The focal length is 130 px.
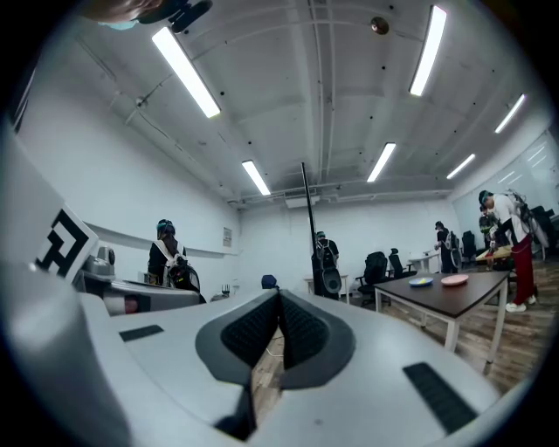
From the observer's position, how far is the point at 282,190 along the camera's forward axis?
325.6 centimetres

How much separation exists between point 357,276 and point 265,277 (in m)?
2.489

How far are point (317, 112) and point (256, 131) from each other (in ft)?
3.617

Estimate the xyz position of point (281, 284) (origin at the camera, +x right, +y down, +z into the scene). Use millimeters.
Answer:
(22, 1728, 3529)

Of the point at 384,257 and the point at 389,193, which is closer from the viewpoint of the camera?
the point at 384,257

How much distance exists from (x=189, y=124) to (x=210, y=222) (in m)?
2.193

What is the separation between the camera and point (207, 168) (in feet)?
8.108

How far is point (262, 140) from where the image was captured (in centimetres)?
229.9

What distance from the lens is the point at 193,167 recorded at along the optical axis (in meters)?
2.378

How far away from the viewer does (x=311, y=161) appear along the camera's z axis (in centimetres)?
282.6

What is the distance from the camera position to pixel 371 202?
3.508 meters

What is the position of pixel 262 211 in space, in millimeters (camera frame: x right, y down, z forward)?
(-612, -385, 4318)

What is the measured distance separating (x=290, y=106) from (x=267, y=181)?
2.089 m

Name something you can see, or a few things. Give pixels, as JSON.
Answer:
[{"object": "whiteboard", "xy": [534, 161]}]

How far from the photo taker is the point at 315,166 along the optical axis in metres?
2.911

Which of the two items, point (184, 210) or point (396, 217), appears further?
point (396, 217)

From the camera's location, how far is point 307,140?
232.5cm

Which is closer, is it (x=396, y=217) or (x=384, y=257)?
(x=384, y=257)
